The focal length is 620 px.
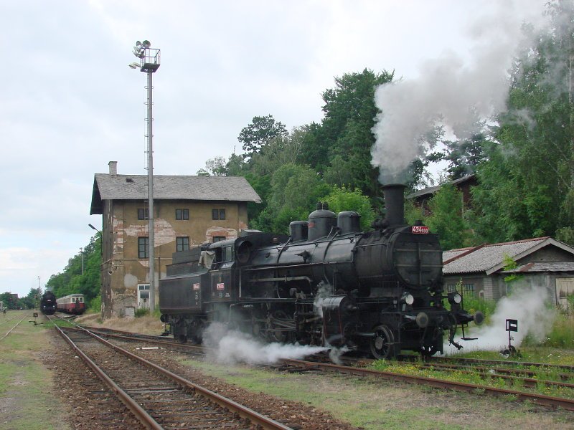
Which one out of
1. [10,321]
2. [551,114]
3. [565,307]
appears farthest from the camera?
[10,321]

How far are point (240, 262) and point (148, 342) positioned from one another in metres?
7.06

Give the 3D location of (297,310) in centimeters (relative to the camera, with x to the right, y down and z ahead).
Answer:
(24, 220, 1423)

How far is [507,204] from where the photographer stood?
33.4 m

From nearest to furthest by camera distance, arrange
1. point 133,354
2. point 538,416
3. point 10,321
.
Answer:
1. point 538,416
2. point 133,354
3. point 10,321

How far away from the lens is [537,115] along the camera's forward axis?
28625 mm

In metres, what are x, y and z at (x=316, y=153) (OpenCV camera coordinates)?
(3.01, -6.28, 62.56)

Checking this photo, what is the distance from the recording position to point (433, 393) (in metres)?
8.87

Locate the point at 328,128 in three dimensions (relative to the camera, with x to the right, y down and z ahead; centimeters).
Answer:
(411, -861, 6156)

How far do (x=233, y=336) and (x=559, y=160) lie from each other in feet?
67.3

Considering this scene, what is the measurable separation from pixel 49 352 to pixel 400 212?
1219 cm

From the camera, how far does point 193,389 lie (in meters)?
9.87

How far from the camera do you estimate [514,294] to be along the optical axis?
18797mm

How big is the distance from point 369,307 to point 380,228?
5.55 feet

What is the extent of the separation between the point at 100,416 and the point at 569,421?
583 centimetres

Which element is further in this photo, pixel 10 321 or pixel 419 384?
pixel 10 321

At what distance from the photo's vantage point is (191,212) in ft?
138

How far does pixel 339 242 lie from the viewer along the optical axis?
45.1ft

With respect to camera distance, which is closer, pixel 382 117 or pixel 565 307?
pixel 382 117

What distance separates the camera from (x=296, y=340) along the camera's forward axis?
573 inches

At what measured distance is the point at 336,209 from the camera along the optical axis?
123 feet

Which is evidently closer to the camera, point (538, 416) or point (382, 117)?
point (538, 416)

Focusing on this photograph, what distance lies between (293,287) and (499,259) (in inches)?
468
